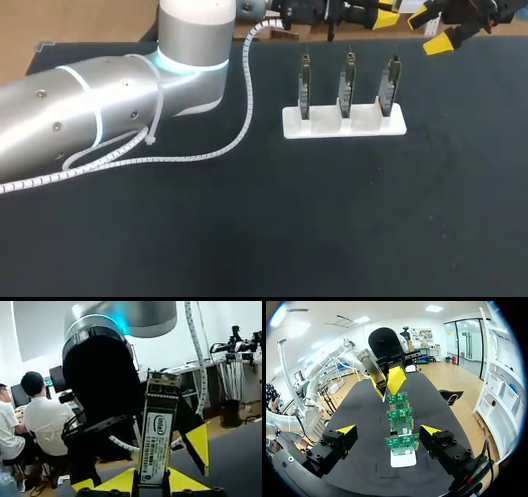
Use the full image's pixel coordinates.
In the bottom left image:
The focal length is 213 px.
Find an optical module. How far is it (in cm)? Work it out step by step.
Location: (154, 432)
Opposite edges: (143, 429), (172, 431)
Size in the image = √((172 − 143)² + (431 − 429)²) = 29 px
True size ≈ 1.5 cm
Distance = focal length × true size / size in the image = 213 × 1.5 / 29 = 11.0 cm
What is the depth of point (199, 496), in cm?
8.3
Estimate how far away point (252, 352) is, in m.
1.970
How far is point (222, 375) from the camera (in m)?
2.644
